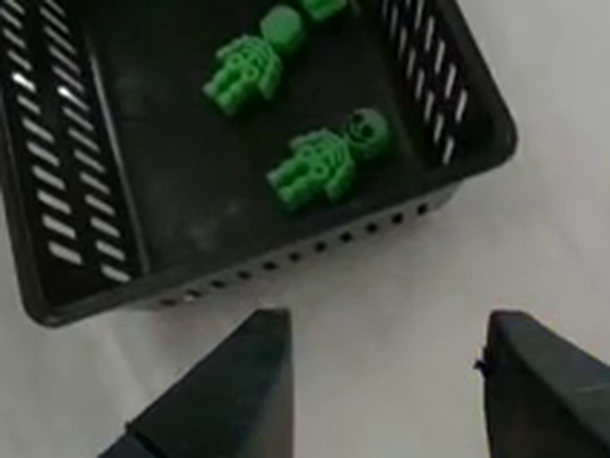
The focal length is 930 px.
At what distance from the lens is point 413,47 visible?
0.240m

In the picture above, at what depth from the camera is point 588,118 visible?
0.830 ft

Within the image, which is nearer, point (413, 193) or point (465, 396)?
point (413, 193)

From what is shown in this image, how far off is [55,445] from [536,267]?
0.441 feet

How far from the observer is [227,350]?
9.4cm

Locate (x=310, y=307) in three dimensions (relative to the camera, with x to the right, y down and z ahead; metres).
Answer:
(0.002, 0.021, 0.249)

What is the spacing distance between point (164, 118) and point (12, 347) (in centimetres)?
7.7

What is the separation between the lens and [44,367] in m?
0.256

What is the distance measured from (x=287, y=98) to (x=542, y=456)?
0.190m

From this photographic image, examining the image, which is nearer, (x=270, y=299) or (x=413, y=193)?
(x=413, y=193)

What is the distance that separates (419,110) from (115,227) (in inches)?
3.42

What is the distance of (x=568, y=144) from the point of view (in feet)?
0.825

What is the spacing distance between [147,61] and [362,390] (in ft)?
0.384

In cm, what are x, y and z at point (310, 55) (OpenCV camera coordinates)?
(0.2, -5.0, 26.9)

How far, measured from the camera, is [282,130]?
26.3cm

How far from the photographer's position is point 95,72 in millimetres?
279

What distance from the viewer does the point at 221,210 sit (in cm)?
25.8

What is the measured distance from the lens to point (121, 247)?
0.810ft

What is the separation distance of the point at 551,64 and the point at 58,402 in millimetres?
164

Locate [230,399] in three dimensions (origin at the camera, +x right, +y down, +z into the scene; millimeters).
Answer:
(-6, 15, 82)
